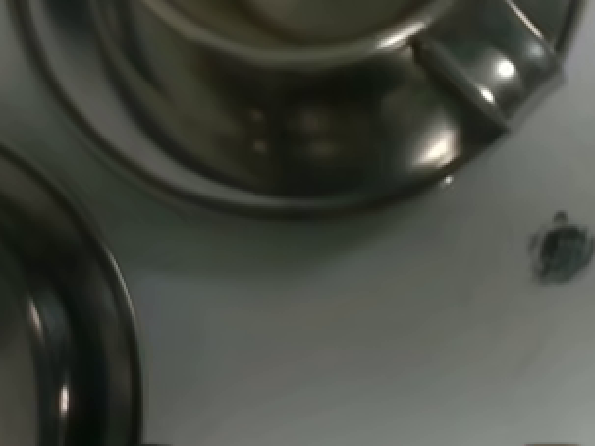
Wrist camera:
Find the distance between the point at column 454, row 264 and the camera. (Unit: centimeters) about 19.1 centimeters
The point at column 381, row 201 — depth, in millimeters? about 189 millimeters
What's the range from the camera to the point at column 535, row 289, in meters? about 0.189 meters
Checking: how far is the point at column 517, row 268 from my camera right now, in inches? about 7.5 inches
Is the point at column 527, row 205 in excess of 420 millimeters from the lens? no
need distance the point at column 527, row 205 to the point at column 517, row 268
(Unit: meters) about 0.010 meters
